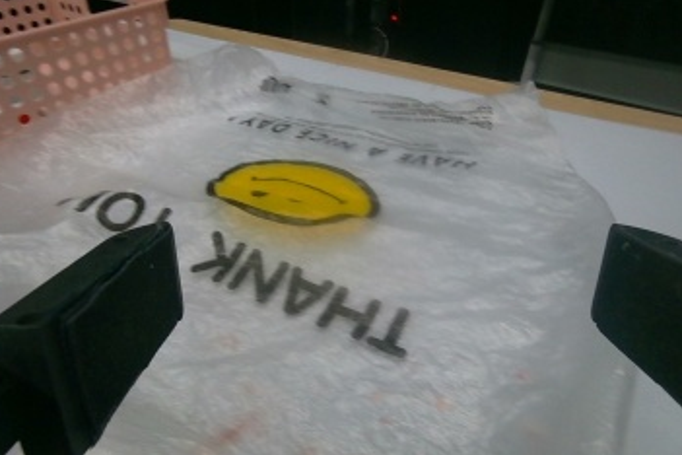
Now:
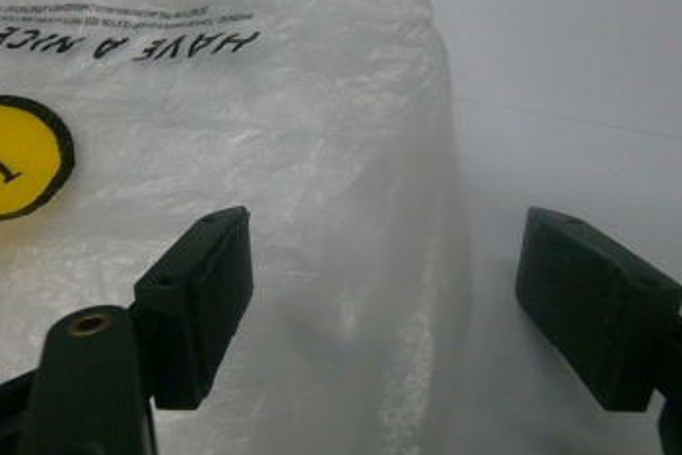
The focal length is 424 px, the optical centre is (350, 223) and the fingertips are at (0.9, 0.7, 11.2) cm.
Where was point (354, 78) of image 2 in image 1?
[541, 190]
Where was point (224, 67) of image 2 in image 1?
[459, 173]
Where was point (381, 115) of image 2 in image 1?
[564, 207]
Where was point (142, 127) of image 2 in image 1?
[415, 192]
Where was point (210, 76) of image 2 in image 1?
[451, 176]
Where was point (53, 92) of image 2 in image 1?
[350, 166]
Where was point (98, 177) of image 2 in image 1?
[397, 210]
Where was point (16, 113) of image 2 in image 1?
[329, 172]
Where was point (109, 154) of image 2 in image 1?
[399, 201]
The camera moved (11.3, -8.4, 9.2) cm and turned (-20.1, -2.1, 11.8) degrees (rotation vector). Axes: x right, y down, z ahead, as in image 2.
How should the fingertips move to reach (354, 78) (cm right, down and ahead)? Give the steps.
Same point in image 1: (541, 190)
Lens distortion: small
With the camera's turn undone = (541, 190) rotated by (20.1, 2.1, -11.8) degrees = (555, -20)
Disparity in x = 555 - 354 = 201 px
Pixels from centre = 555 - 350 = 205 px
Depth = (focal length × move right - pixels from centre × move ahead) / disparity = (424 × 11.3 - 205 × 9.2) / 201 = (4791.2 - 1886) / 201 = 2905.2 / 201 = 14.5 cm
Right of the camera = (x - centre x) × depth / focal length = (354 - 350) × 14.5 / 424 = 0.1 cm
Down from the camera = (y - centre y) × depth / focal length = (78 - 223) × 14.5 / 424 = -5.0 cm
From the fingertips = (right, down, depth) - fingertips = (0.1, -5.0, 14.5) - (0.9, 0.7, 11.2) = (-0.8, -5.7, 3.3) cm
Between the fingers? no
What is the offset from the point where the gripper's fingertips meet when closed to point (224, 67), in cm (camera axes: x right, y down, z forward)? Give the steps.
Same point in image 1: (459, 173)
Lens distortion: small
With the camera's turn undone = (459, 173) rotated by (20.1, 2.1, -11.8) degrees = (459, -19)
Disparity in x = 459 - 224 = 235 px
Pixels from centre = 459 - 350 = 109 px
Depth = (focal length × move right - pixels from centre × move ahead) / disparity = (424 × 11.3 - 109 × 9.2) / 235 = (4791.2 - 1002.8) / 235 = 3788.4 / 235 = 16.1 cm
Right of the camera = (x - centre x) × depth / focal length = (224 - 350) × 16.1 / 424 = -4.8 cm
Down from the camera = (y - centre y) × depth / focal length = (67 - 223) × 16.1 / 424 = -5.9 cm
From the fingertips = (right, down, depth) - fingertips = (-4.8, -5.9, 16.1) - (0.9, 0.7, 11.2) = (-5.7, -6.6, 4.9) cm
Between the fingers? no
